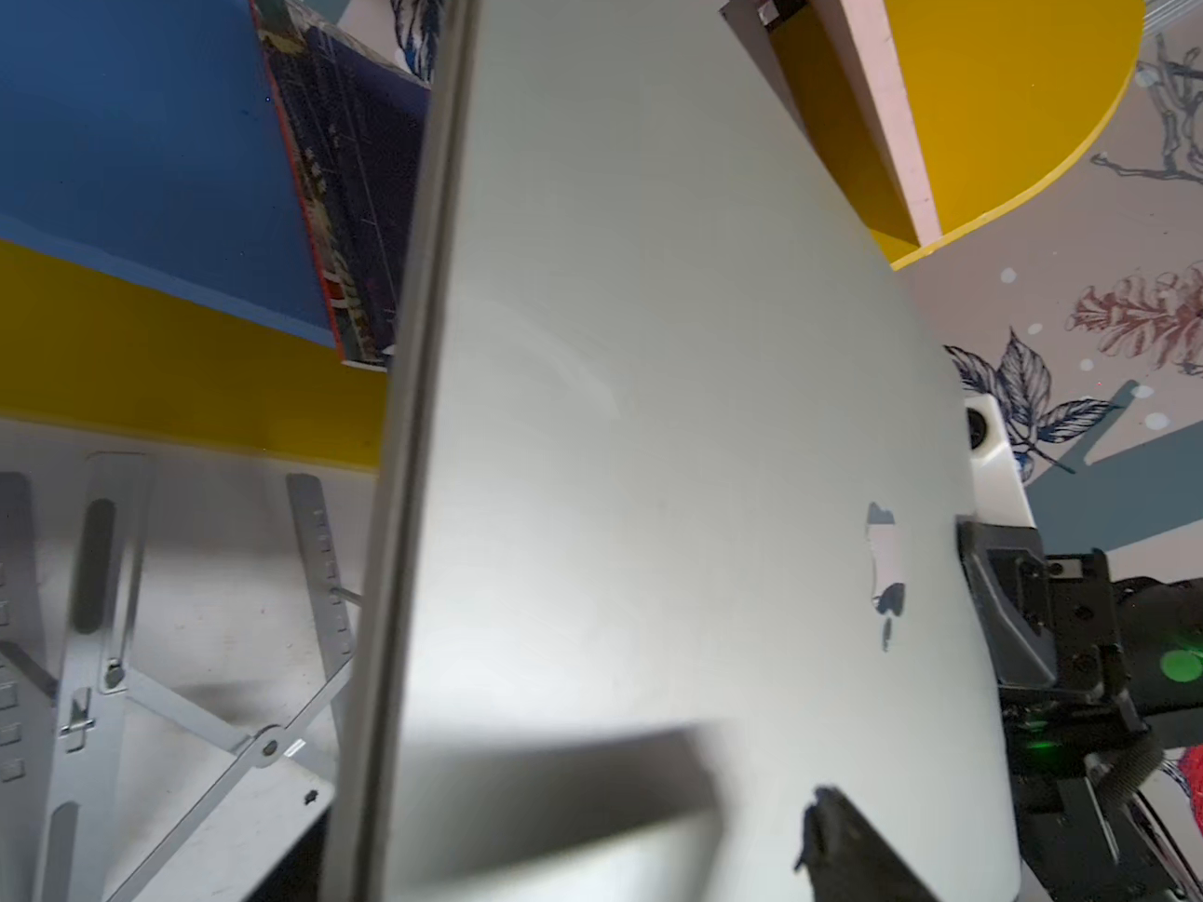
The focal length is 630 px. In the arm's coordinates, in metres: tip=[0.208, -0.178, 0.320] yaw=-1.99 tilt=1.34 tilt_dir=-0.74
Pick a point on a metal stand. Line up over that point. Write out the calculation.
Metal stand: pixel (66, 787)
Going straight down, the gripper lands at: (599, 814)
Offset right in the image ≈ -0.002 m
Offset up in the image ≈ 0.043 m
Image right, in the arm's axes = (cos(yaw), sin(yaw)) = (cos(-1.99), sin(-1.99)) = (-0.407, -0.913)
Image up, in the arm's axes = (-sin(yaw), cos(yaw)) = (0.913, -0.407)
Move = offset right × image right + offset up × image up = -0.002 × (-0.407, -0.913) + 0.043 × (0.913, -0.407) = (0.040, -0.016) m
Goal = tip + move = (0.208, -0.178) + (0.040, -0.016) = (0.248, -0.194) m
Length of the move = √(0.040² + (-0.016)²) = 0.043 m
Lined up already (within 0.02 m)? 0.043 ≥ 0.02, so no
